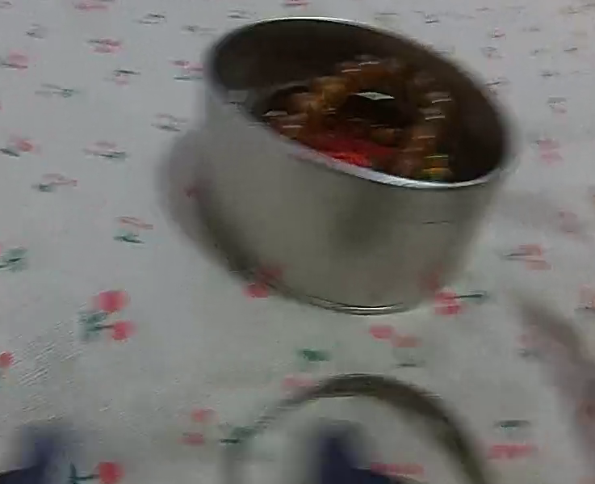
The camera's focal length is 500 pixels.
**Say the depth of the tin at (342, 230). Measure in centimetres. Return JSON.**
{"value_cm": 12.4}

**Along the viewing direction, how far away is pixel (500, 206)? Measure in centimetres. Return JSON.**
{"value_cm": 18.1}

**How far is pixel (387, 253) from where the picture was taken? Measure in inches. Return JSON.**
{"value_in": 5.1}

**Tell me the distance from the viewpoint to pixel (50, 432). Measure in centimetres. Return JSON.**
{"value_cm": 9.7}

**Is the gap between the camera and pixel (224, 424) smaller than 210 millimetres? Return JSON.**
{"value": true}

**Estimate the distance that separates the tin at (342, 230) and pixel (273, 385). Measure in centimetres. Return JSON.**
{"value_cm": 4.2}

